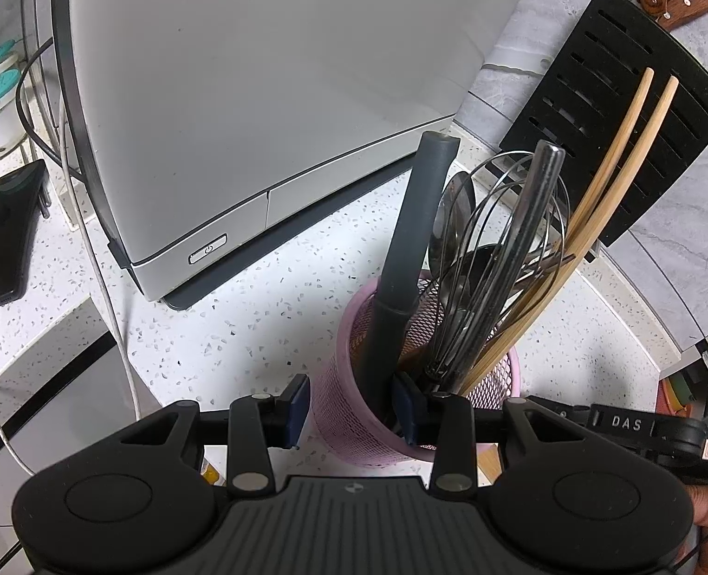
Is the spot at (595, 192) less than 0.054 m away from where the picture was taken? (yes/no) No.
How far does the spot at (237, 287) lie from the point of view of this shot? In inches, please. 9.4 in.
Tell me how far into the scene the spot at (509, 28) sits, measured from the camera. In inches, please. 10.6 in.
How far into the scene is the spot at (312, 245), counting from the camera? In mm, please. 276 mm.
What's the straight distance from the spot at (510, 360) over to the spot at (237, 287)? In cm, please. 18.4 cm.
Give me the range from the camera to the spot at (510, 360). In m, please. 0.152 m.
